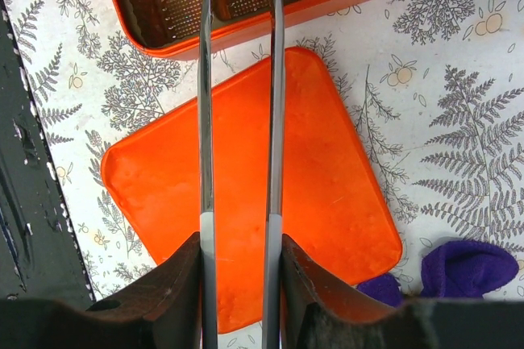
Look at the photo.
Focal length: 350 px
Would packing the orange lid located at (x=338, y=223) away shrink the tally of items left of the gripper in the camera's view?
no

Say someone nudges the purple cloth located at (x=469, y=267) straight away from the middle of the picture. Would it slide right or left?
right

